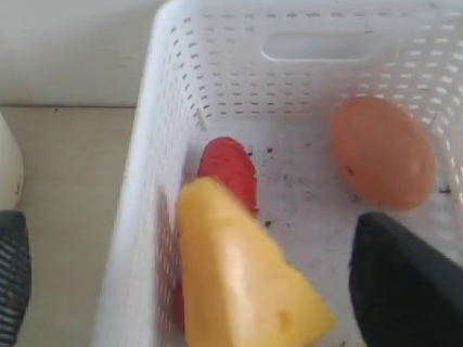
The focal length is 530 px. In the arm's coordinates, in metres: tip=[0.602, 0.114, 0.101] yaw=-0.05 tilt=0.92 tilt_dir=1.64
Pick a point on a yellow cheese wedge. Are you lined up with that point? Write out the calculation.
Yellow cheese wedge: at (245, 285)
Going straight down, the gripper lands at: (220, 311)
Gap right in the image ≈ 0.009 m
Gap up in the image ≈ 0.008 m
Image right, in the arm's axes = (cos(yaw), sin(yaw)) = (cos(-0.05), sin(-0.05)) = (0.999, -0.050)
Image up, in the arm's axes = (-sin(yaw), cos(yaw)) = (0.050, 0.999)
Move = gap right × image right + gap up × image up = 0.009 × (0.999, -0.050) + 0.008 × (0.050, 0.999) = (0.009, 0.008) m
New position = tip + move = (0.602, 0.114) + (0.009, 0.008) = (0.611, 0.122) m
Distance to move = √(0.009² + 0.008²) = 0.012 m
Lined up (within 0.02 m)? 0.012 < 0.02, so yes
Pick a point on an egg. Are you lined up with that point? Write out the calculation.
Egg: at (382, 152)
Going straight down, the gripper lands at: (220, 311)
Gap right in the image ≈ 0.070 m
Gap up in the image ≈ 0.074 m
Image right, in the arm's axes = (cos(yaw), sin(yaw)) = (cos(-0.05), sin(-0.05)) = (0.999, -0.050)
Image up, in the arm's axes = (-sin(yaw), cos(yaw)) = (0.050, 0.999)
Move = gap right × image right + gap up × image up = 0.070 × (0.999, -0.050) + 0.074 × (0.050, 0.999) = (0.074, 0.070) m
New position = tip + move = (0.602, 0.114) + (0.074, 0.070) = (0.676, 0.184) m
Distance to move = √(0.074² + 0.070²) = 0.102 m
Lined up (within 0.02 m)? 0.102 ≥ 0.02, so no
